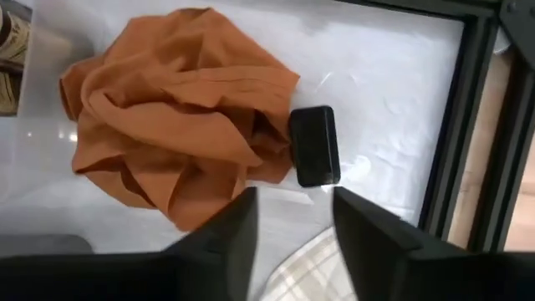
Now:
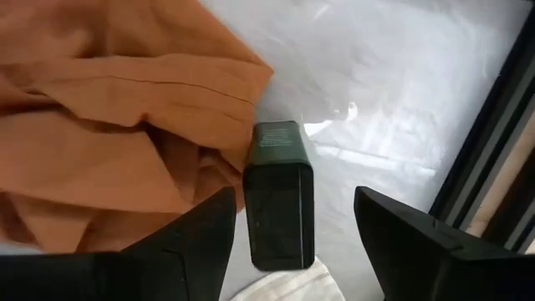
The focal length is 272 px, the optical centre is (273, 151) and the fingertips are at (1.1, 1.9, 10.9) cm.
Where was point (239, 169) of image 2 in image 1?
[282, 133]
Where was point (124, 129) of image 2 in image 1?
[207, 110]
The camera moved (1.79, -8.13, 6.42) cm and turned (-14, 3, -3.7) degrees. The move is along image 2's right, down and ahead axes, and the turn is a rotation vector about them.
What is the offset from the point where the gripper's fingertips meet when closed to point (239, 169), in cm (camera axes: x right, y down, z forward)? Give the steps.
Match in image 1: (282, 133)
Lens distortion: small
Without the rotation = (282, 133) rotated by (14, -3, 3.7) degrees = (271, 64)
Disparity in y = 64 - 169 = -105 px
Pixels from centre = 64 - 151 = -87 px
Depth = (focal length · move down - pixels from centre · move ahead) / disparity = (272 · (-8.13) - (-87) · 6.42) / (-105) = (-2211.36 - (-558.54)) / (-105) = -1652.82 / (-105) = 15.7 cm
Right of the camera = (x - centre x) · depth / focal length = (239 - 273) · 15.7 / 272 = -2.0 cm
Down from the camera = (y - centre y) · depth / focal length = (169 - 151) · 15.7 / 272 = 1.0 cm
From the fingertips = (right, down, depth) - fingertips = (-2.0, 1.0, 15.7) - (1.1, 1.9, 10.9) = (-3.1, -0.9, 4.8) cm
Between the fingers? no
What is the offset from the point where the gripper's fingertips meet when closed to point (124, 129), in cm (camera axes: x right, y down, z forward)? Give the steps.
Match in image 1: (207, 110)
Lens distortion: small
Without the rotation = (207, 110) rotated by (14, -3, 3.7) degrees = (191, 32)
Disparity in y = 32 - 129 = -97 px
Pixels from centre = 32 - 151 = -119 px
Depth = (focal length · move down - pixels from centre · move ahead) / disparity = (272 · (-8.13) - (-119) · 6.42) / (-97) = (-2211.36 - (-763.98)) / (-97) = -1447.38 / (-97) = 14.9 cm
Right of the camera = (x - centre x) · depth / focal length = (124 - 273) · 14.9 / 272 = -8.2 cm
Down from the camera = (y - centre y) · depth / focal length = (129 - 151) · 14.9 / 272 = -1.2 cm
From the fingertips = (right, down, depth) - fingertips = (-8.2, -1.2, 14.9) - (1.1, 1.9, 10.9) = (-9.3, -3.1, 4.0) cm
Between the fingers? no
